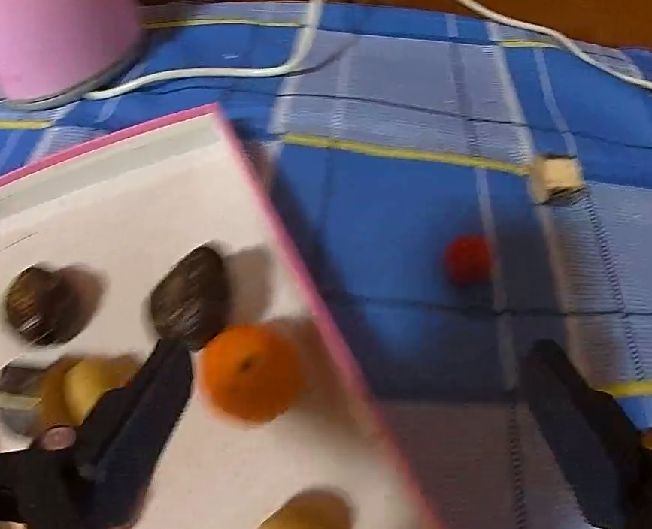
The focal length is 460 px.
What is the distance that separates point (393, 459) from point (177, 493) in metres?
0.089

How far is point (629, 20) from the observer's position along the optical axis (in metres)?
0.383

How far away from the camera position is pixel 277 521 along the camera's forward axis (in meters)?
0.145

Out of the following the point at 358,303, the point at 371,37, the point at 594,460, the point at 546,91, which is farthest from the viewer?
the point at 371,37

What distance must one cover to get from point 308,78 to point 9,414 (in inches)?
11.59

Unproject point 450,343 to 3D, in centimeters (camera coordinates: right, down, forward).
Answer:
(5.9, 3.9, 21.4)

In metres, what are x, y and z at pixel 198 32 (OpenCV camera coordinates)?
(-0.119, -0.204, 0.366)

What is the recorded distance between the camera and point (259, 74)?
1.066 ft

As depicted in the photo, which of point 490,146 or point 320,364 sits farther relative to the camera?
point 490,146

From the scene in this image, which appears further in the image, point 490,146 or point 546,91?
point 546,91

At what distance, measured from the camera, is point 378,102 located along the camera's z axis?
1.028ft

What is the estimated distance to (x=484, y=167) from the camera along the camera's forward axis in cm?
28.4

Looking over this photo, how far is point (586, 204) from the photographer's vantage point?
270mm

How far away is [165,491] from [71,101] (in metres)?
0.294

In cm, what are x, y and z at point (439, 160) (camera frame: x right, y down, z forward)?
(7.3, -6.6, 28.5)

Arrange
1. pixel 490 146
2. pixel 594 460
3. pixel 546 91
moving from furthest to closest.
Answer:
1. pixel 546 91
2. pixel 490 146
3. pixel 594 460

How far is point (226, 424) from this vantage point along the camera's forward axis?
184 millimetres

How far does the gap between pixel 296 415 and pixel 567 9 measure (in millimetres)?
477

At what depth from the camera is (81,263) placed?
0.750 ft

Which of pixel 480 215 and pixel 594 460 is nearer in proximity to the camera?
pixel 594 460

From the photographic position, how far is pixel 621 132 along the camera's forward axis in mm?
311

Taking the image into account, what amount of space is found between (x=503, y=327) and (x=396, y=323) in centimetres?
5.5

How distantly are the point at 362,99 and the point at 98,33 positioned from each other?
213mm
